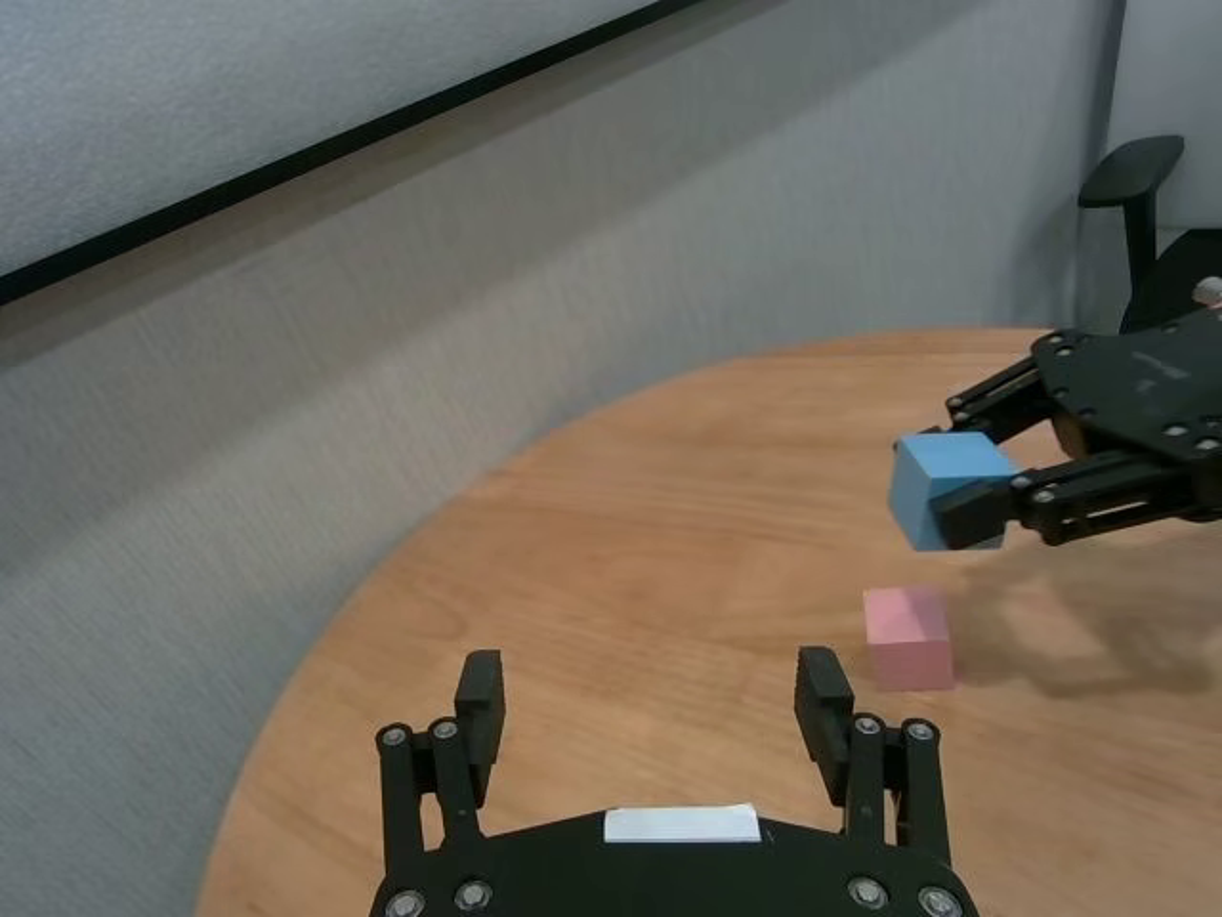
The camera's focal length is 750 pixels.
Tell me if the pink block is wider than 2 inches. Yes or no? No
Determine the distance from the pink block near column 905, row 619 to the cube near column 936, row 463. 3.2 inches
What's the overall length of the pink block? 1.6 inches
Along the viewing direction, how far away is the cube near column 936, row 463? 9.8 inches
